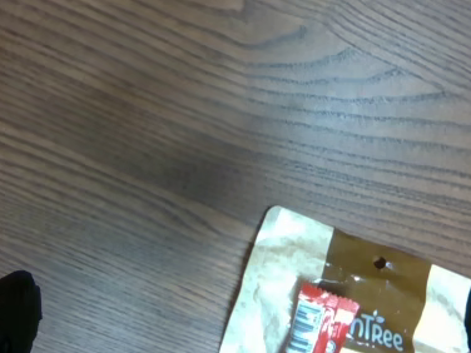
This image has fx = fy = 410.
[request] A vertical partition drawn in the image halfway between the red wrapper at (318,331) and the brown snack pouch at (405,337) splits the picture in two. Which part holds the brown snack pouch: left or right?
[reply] Right
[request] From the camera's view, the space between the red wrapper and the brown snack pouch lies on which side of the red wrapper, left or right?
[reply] Right
